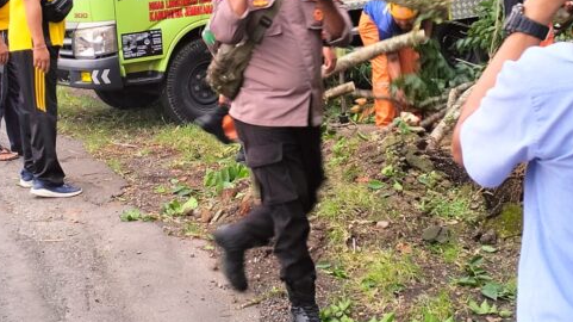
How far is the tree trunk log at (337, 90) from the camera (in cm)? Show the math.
Endpoints: (323, 96), (354, 85)
True span ≈ 26.5 cm
Span in the image = √((354 − 323)² + (96 − 85)²) = 33 px
Focal length ≈ 800 px
Depth = focal length × true span ÷ span in the image = 800 × 26.5 ÷ 33 = 642.4 cm
